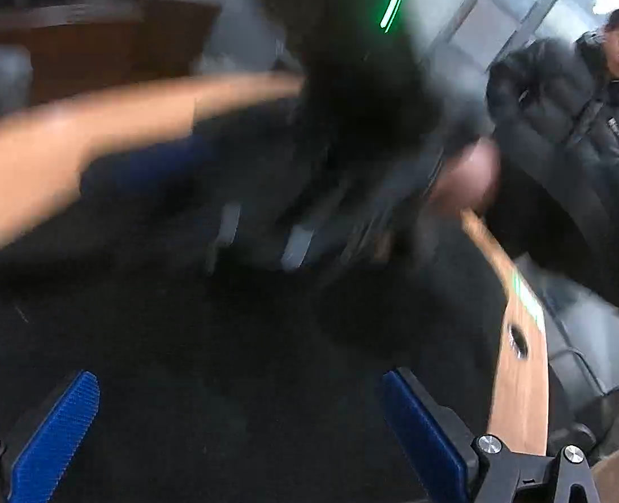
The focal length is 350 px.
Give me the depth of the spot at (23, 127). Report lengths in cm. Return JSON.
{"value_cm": 17.8}
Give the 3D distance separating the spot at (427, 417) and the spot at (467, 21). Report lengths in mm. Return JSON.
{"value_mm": 1847}
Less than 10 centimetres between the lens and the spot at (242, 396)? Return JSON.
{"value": false}
